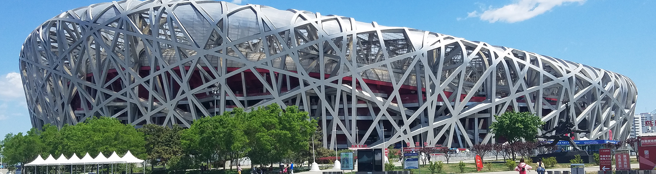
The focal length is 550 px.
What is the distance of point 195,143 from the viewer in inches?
1774

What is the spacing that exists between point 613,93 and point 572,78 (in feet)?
31.9

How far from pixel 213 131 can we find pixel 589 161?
30.2 meters

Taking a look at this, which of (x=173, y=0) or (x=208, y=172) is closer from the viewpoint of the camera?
(x=208, y=172)

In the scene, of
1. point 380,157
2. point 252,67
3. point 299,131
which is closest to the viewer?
point 380,157

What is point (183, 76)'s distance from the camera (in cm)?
6488

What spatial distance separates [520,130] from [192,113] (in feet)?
122

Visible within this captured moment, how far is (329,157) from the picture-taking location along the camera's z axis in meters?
58.9

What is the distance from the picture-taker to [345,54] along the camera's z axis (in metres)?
69.3

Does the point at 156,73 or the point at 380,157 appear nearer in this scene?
the point at 380,157

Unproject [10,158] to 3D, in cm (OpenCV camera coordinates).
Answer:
(-3038, 687, 5319)

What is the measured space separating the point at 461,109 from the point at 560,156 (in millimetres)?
21392

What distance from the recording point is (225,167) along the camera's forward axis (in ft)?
195

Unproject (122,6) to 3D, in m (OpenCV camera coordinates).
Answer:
(-24.99, -9.77, 67.44)

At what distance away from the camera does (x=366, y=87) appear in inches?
2534

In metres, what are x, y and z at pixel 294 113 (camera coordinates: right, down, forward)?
(-2.70, 2.19, 44.94)

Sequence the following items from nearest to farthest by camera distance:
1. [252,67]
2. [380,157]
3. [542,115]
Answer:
[380,157] < [252,67] < [542,115]

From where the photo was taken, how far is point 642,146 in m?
31.0

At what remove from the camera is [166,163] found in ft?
175

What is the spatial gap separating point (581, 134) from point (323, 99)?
126 feet

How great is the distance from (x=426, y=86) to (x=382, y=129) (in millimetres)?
7409

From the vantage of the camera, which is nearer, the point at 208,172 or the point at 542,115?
the point at 208,172

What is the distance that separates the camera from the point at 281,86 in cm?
6688
